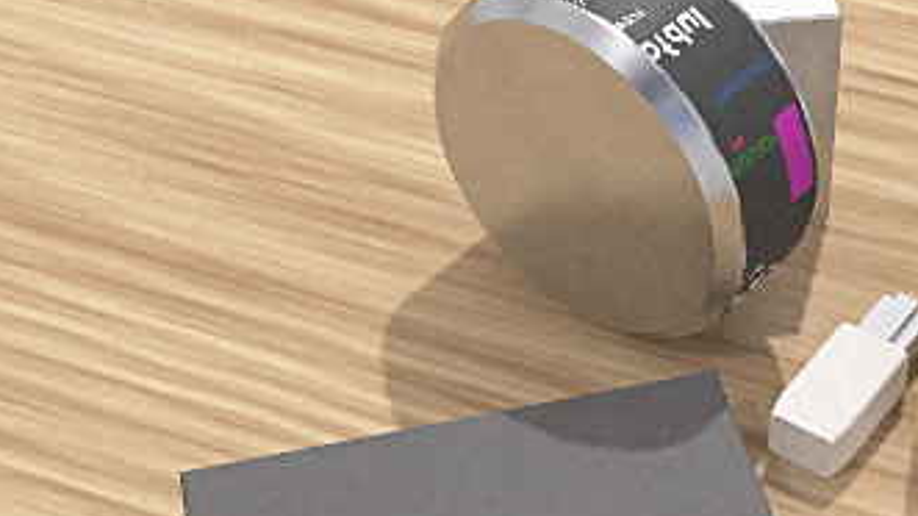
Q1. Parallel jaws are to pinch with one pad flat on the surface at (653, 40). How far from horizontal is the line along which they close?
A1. 68 degrees

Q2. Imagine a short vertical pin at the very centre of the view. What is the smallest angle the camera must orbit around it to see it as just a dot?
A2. 47 degrees

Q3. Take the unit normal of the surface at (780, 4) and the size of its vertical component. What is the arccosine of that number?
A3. 1 degree

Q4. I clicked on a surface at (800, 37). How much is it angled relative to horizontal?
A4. 90 degrees

